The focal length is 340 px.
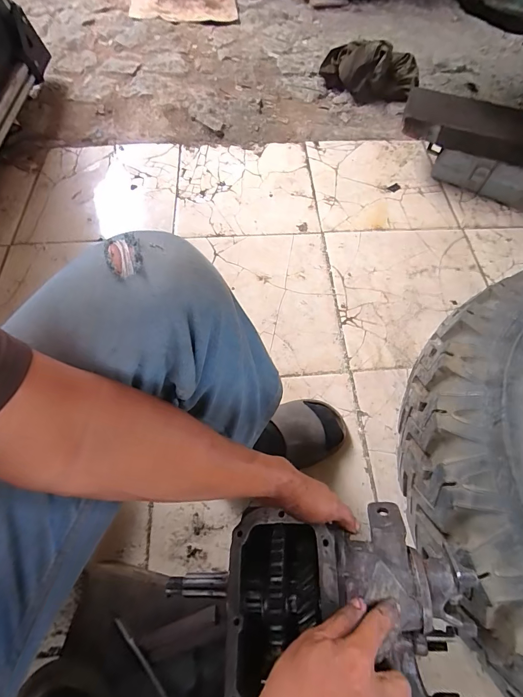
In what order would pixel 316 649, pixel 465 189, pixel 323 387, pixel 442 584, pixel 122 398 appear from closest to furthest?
1. pixel 122 398
2. pixel 316 649
3. pixel 442 584
4. pixel 323 387
5. pixel 465 189

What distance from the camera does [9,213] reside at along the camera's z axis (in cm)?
93.5

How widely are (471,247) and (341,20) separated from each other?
4.927ft

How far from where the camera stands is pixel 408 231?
2.929 ft

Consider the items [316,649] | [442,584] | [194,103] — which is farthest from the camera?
[194,103]

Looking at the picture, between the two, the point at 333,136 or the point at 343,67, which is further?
the point at 343,67

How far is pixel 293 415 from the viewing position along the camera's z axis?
0.651 m

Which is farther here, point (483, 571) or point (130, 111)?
point (130, 111)

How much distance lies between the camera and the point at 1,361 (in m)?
0.210

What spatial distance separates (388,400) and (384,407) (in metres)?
0.018

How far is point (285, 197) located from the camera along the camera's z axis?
3.158 feet

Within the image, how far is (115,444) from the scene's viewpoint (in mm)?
268

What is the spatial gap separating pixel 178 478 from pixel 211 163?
0.989 metres

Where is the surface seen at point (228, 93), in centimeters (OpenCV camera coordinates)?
(-11.6, -92.1, 115.5)

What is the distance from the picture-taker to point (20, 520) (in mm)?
311

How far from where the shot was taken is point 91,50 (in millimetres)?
1262

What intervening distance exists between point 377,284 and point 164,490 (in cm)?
70.2

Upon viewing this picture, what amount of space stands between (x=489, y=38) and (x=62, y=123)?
1.805m

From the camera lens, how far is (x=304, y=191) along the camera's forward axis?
0.957m

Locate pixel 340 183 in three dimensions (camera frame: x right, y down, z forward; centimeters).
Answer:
(23.8, -49.4, 96.3)

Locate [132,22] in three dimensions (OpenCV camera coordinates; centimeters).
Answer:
(-54.0, -138.1, 134.4)

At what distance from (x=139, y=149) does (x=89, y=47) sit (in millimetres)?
688
